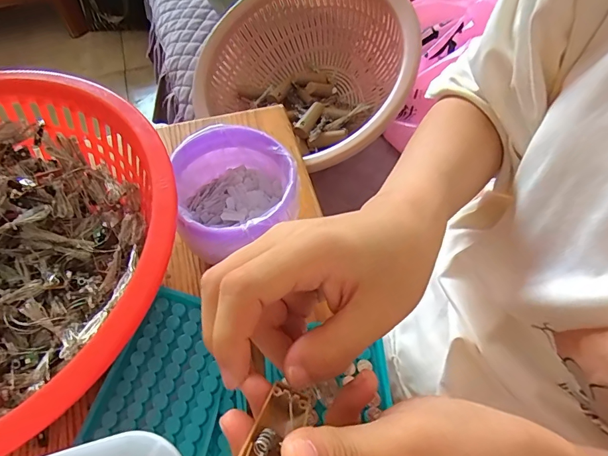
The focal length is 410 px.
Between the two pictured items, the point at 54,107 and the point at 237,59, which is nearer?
the point at 54,107

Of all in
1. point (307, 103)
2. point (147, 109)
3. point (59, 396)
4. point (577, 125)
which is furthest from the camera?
point (147, 109)

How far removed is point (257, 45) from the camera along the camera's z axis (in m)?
0.605

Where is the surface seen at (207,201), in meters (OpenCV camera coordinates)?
(-0.091, -0.025, 0.370)

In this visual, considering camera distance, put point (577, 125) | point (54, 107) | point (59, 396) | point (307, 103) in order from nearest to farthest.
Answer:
point (59, 396), point (577, 125), point (54, 107), point (307, 103)

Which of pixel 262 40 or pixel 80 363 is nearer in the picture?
pixel 80 363

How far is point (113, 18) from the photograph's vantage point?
137.8 centimetres

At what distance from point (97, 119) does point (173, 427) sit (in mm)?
263

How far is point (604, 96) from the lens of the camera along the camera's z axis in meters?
0.225

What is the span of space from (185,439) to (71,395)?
3.93 inches

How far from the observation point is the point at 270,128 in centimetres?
47.3

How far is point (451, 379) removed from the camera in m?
0.306

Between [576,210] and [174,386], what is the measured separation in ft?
0.934

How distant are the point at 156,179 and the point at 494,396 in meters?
0.282

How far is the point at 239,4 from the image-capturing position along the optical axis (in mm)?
550

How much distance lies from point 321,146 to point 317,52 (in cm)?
17.8

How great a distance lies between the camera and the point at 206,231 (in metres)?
0.304

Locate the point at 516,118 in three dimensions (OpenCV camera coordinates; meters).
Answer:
(0.141, -0.074, 0.298)

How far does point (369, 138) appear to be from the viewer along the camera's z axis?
18.32 inches

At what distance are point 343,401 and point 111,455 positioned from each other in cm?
12.4

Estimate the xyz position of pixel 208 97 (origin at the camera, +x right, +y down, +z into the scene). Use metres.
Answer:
(-0.141, -0.191, 0.580)

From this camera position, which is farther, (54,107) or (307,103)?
(307,103)

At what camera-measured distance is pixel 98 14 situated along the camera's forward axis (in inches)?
53.20
